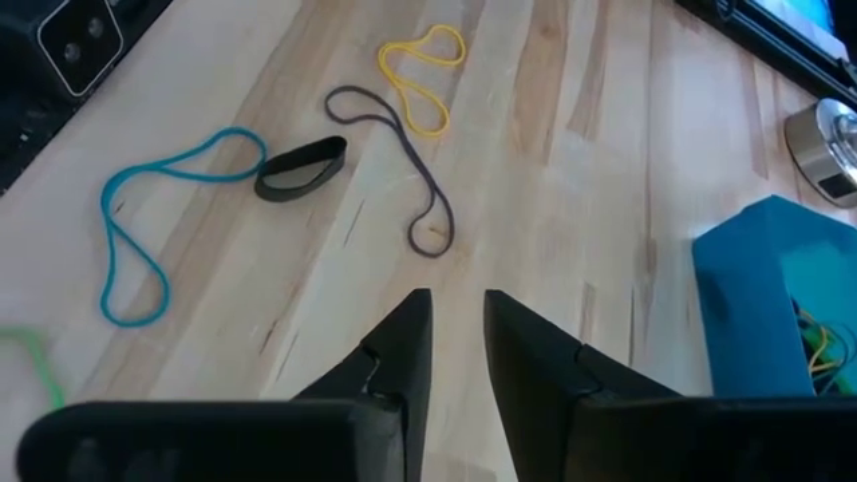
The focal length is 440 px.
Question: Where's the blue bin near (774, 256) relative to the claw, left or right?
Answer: Right

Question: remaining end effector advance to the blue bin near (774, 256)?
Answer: 18.0 centimetres

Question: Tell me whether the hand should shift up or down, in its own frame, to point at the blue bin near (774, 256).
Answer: Down

